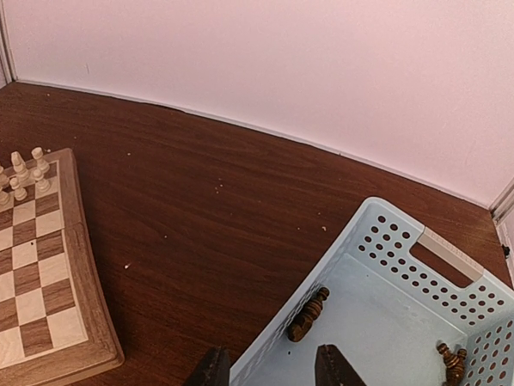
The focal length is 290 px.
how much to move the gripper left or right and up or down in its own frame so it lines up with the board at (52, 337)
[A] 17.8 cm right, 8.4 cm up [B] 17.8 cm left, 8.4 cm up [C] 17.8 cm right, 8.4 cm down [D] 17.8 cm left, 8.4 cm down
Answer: D
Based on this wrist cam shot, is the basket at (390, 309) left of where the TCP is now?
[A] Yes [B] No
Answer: B
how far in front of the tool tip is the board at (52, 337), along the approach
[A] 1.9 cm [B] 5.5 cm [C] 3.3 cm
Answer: B
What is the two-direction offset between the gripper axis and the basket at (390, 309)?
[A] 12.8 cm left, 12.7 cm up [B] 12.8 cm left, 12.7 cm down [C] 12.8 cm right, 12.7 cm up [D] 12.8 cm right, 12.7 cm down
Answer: D
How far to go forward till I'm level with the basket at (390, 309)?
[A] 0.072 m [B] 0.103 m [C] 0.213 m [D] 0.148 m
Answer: D
